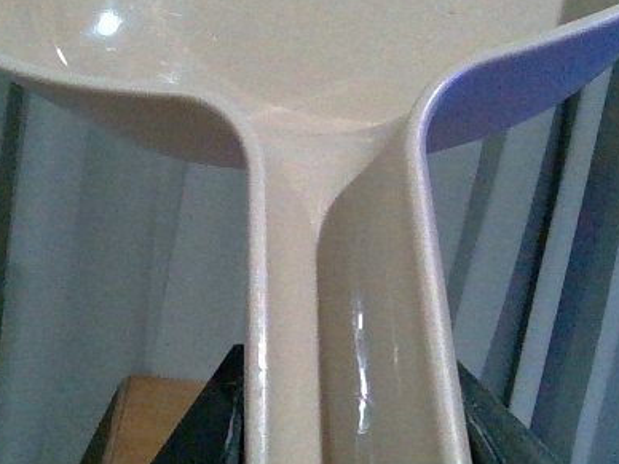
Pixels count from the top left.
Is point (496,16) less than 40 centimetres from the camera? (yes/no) Yes
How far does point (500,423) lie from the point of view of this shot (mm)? 80
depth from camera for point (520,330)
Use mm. 850
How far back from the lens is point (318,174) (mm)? 110
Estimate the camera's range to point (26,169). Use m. 0.621
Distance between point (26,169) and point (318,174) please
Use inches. 23.1
